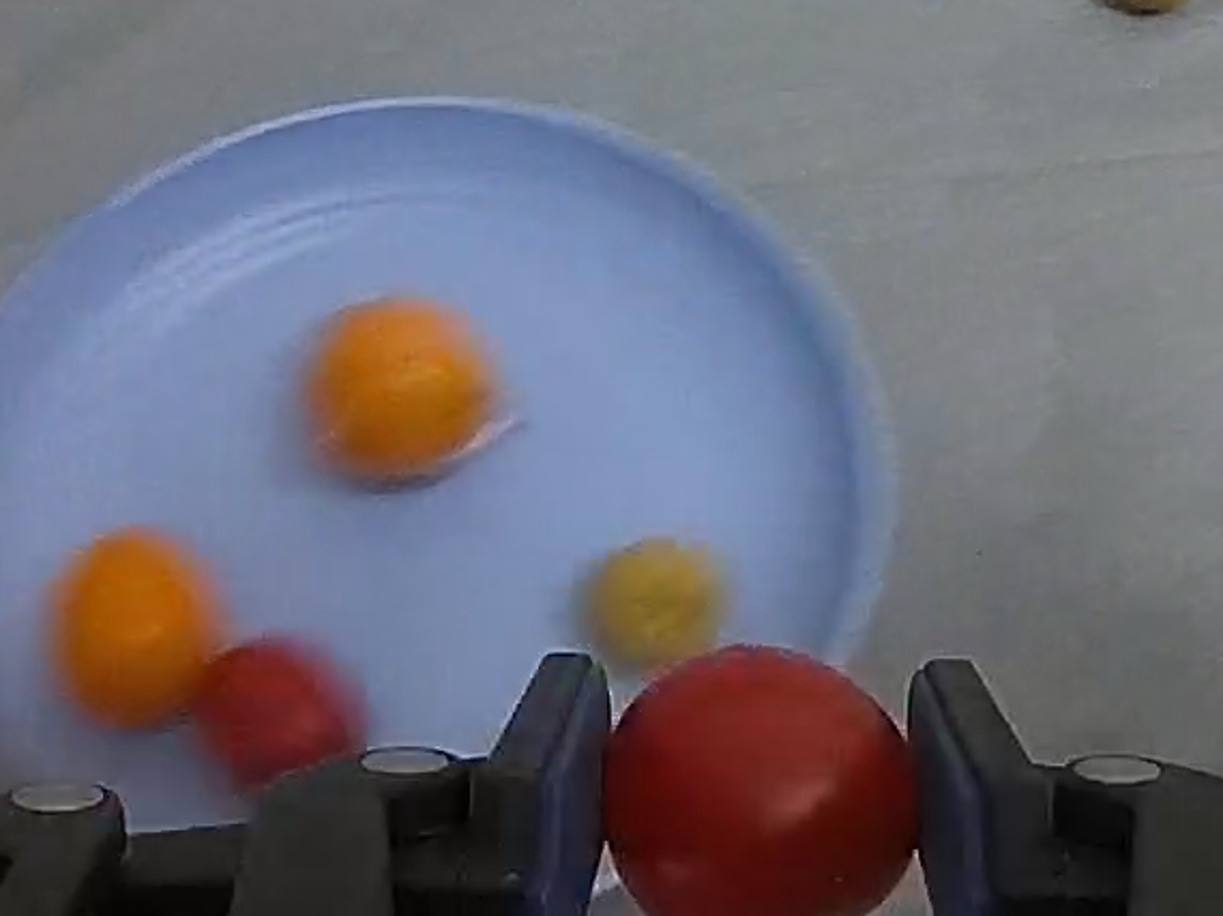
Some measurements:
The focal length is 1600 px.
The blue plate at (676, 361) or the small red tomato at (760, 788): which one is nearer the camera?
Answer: The small red tomato
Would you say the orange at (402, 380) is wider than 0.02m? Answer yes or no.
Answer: Yes
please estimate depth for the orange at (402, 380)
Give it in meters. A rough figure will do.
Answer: ~0.31m
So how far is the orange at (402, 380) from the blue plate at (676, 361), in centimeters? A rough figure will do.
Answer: ~6cm
